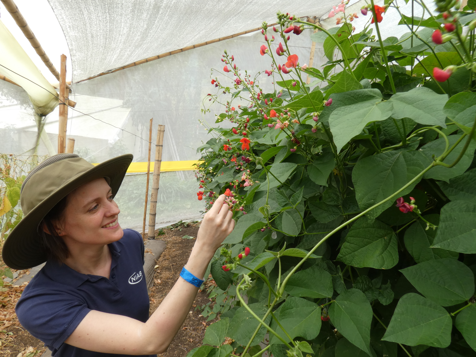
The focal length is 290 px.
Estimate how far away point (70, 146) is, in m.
3.943
